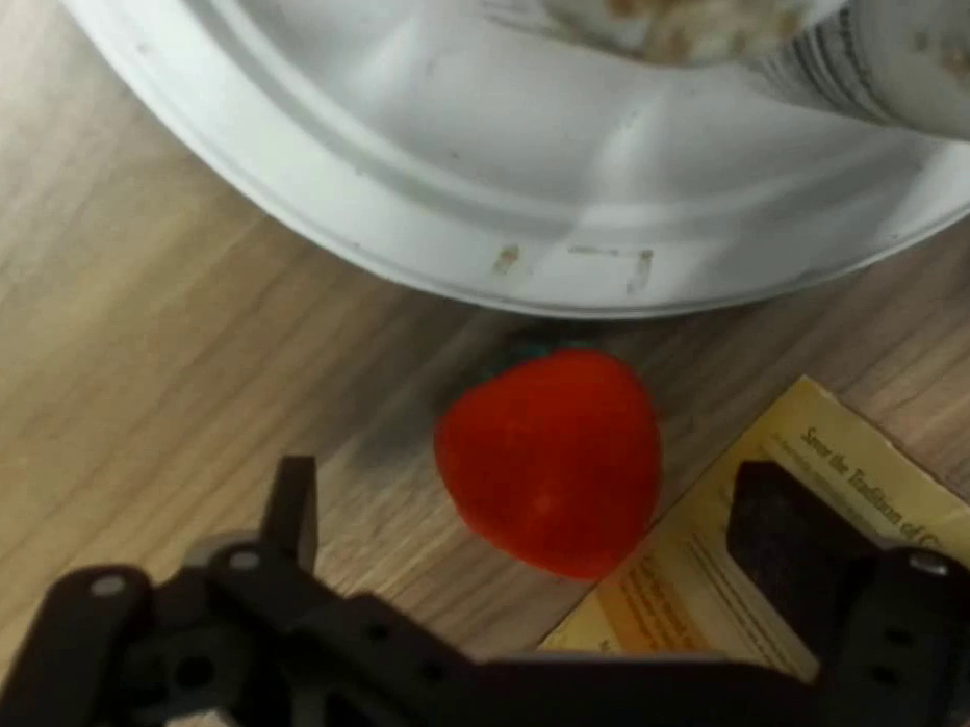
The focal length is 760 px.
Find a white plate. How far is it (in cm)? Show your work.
Pixel: (377, 198)
Endpoints: (106, 61), (889, 255)
Size in the image = √((889 − 106)² + (255 − 61)²) = 807 px
Real size ≈ 14.6 cm
Depth = focal length × real size ÷ size in the image = 760 × 14.6 ÷ 807 = 13.7 cm
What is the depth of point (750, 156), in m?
0.15
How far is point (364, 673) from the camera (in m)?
0.08
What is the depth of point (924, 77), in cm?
9.2
